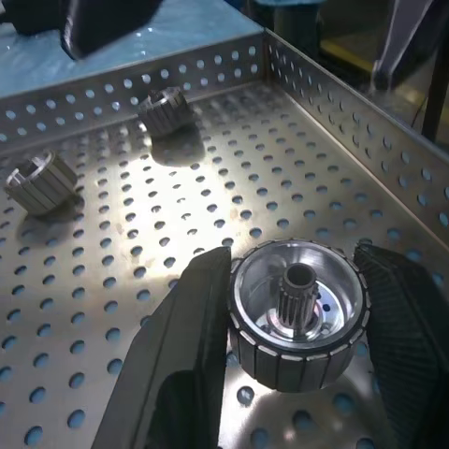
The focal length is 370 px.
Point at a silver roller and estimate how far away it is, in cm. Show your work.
Position in the image: (41, 182)
Endpoints: (20, 204), (63, 161)
Apparent span = sqrt((63 - 20)^2 + (204 - 161)^2) = 61 px
Actual span ≈ 3.4 cm
Distance from the camera = focal length * actual span / apparent span = 370 * 3.4 / 61 = 20.6 cm
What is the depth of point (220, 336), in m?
0.078
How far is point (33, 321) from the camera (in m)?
0.157
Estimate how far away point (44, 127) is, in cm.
27.9
